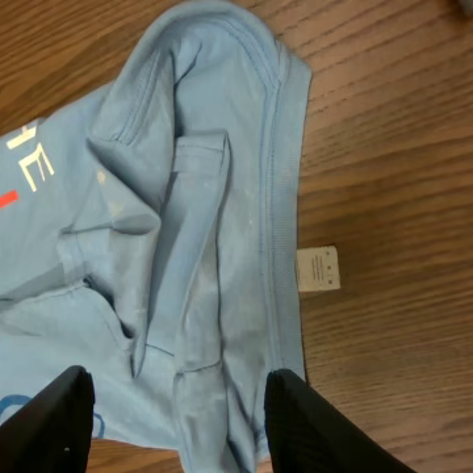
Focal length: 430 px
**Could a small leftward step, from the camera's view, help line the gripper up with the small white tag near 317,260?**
No.

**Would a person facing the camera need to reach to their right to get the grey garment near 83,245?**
Yes.

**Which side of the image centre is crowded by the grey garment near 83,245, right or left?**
Left.

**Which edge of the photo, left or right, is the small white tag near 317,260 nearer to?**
Right.

